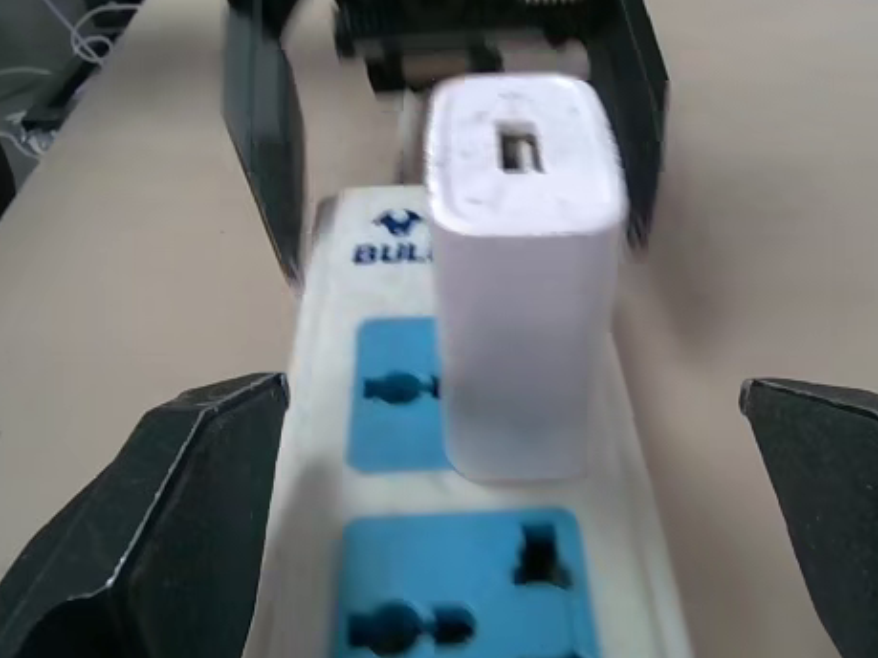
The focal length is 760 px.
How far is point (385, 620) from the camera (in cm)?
9.7
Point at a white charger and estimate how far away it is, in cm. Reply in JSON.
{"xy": [521, 274], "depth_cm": 9.1}
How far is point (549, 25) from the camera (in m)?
0.190
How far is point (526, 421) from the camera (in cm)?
10.5
